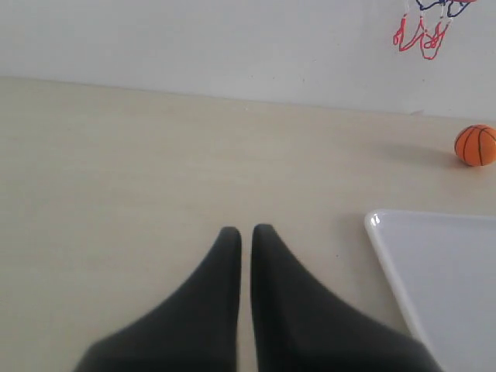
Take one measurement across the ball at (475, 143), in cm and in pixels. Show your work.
Actual span ≈ 5.8 cm
Edge pixels: (475, 125), (475, 166)
Span in pixels = 166 - 125 = 41 px
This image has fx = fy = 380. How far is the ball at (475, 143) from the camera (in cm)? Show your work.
Depth = focal length · actual span / span in pixels = 380 · 5.8 / 41 = 53.8 cm
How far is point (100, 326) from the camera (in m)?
0.295
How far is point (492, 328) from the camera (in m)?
0.326
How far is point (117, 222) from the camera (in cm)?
39.2
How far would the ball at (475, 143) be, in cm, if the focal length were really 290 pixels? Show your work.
Depth = focal length · actual span / span in pixels = 290 · 5.8 / 41 = 41.0 cm
